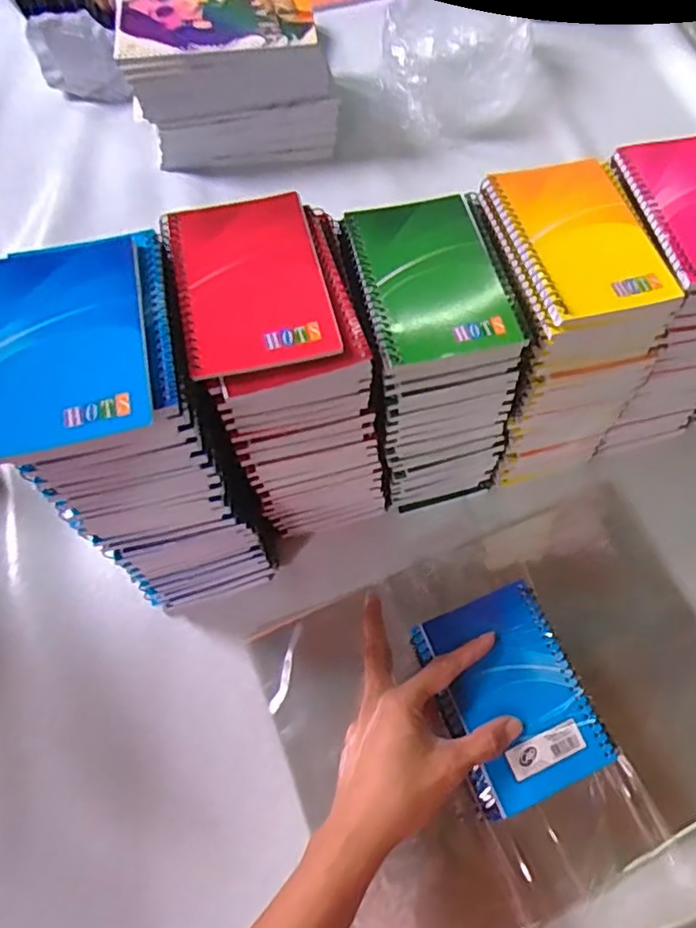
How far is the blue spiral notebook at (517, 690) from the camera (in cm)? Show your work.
Edge pixels: (456, 608), (556, 793)
Real size: about 14.0 cm
Size in pixels = sqrt((556 - 456)^2 + (793 - 608)^2) = 210 px
Focal length: about 610 px
Distance from the camera = focal length * real size / size in pixels = 610 * 14.0 / 210 = 40.7 cm
